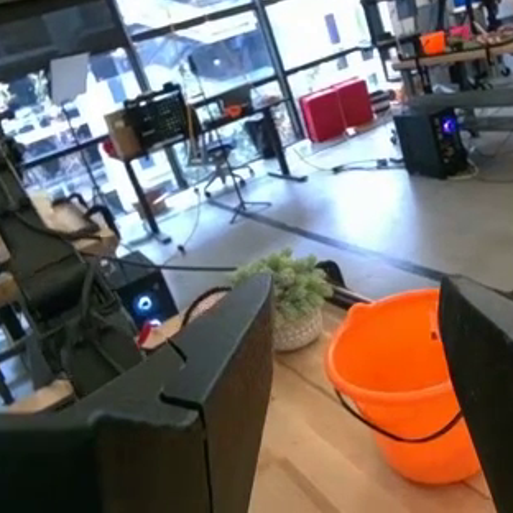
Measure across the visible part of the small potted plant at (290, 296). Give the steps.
Actual size ≈ 13.8 cm
Opposite edges: (266, 256), (316, 337)
Size in pixels = √((316 − 266)² + (337 − 256)²) = 95 px
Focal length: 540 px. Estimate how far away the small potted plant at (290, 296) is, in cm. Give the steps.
Distance from the camera = focal length × actual size / size in pixels = 540 × 13.8 / 95 = 78.4 cm
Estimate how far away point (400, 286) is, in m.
2.63
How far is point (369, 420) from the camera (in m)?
0.47
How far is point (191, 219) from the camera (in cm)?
496.8
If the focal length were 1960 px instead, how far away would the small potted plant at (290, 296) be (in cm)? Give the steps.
Distance from the camera = focal length × actual size / size in pixels = 1960 × 13.8 / 95 = 284.7 cm
